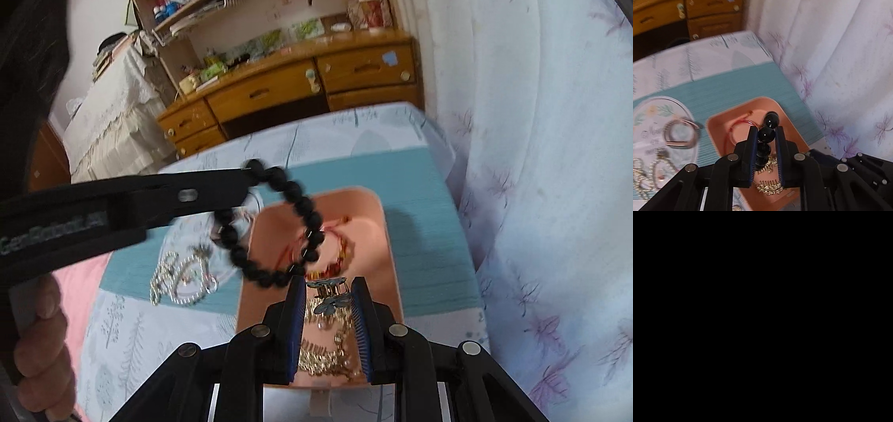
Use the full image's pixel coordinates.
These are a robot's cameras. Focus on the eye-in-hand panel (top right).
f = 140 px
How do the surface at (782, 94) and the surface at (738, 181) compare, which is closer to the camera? It looks like the surface at (738, 181) is nearer.
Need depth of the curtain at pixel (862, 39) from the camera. The depth is 216 mm.
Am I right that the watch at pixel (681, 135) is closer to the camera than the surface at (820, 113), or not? yes
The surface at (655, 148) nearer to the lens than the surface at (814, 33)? yes
